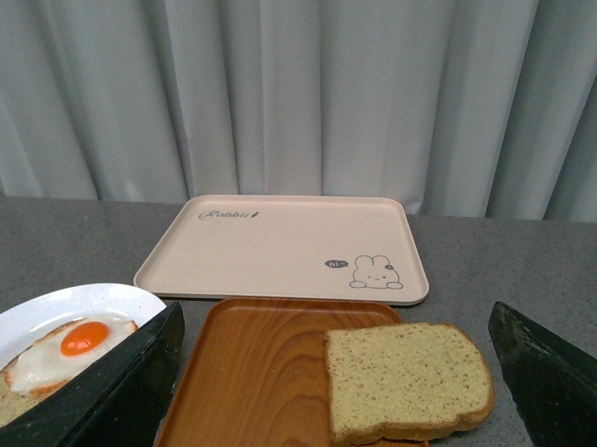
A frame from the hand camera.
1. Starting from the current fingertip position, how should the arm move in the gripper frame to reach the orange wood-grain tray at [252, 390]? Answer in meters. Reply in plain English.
0.053 m to the left, 0.241 m down and 0.151 m forward, gripper frame.
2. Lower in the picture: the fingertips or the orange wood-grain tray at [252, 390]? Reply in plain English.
The orange wood-grain tray at [252, 390] is lower in the picture.
